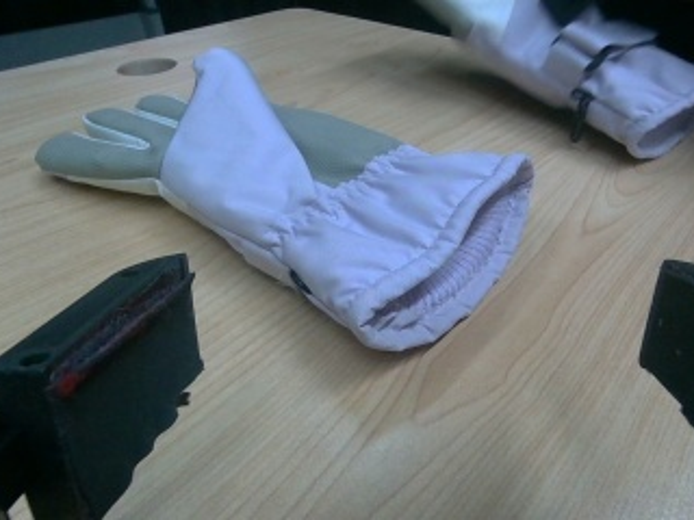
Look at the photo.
Operator: What distance is the spot at x=356, y=436 from the camera at in inches? Format: JSON
Robot: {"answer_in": 5.5}
Operator: Depth estimate for the spot at x=486, y=126, please. Give it in inches. Format: JSON
Robot: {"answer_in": 12.0}
Operator: In terms of distance to the camera, which is greater: the spot at x=1, y=79 or the spot at x=504, y=282? Format: JSON
Robot: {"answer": "spot at x=1, y=79"}
